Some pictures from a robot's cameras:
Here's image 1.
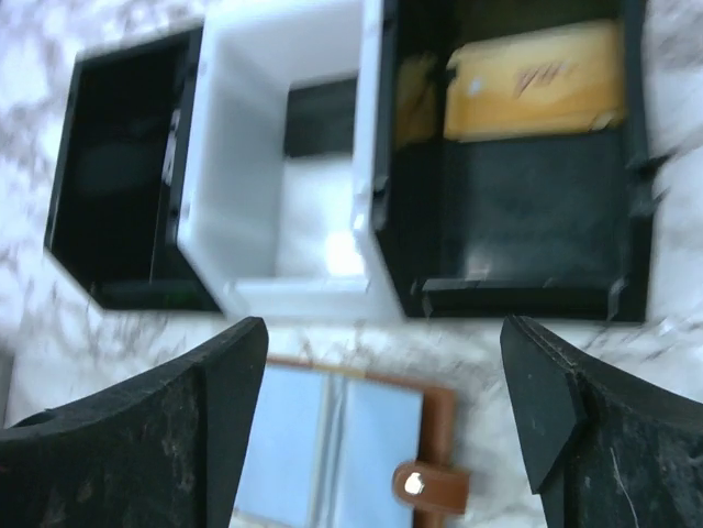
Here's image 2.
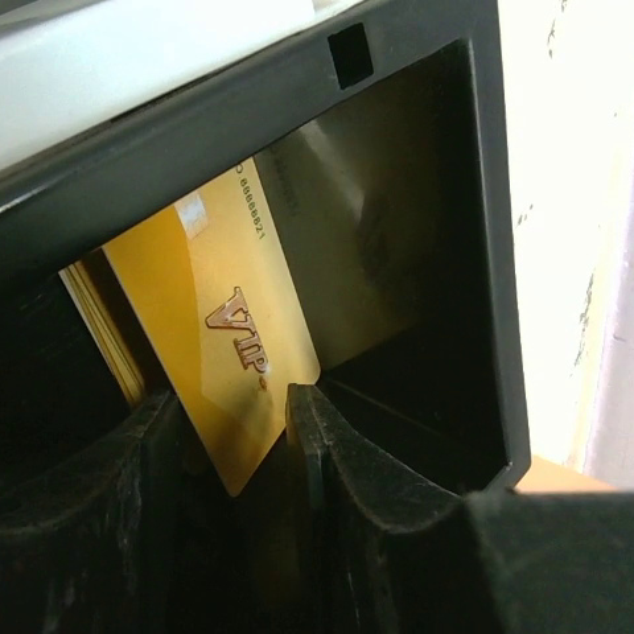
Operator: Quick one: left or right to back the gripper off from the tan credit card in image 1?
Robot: left
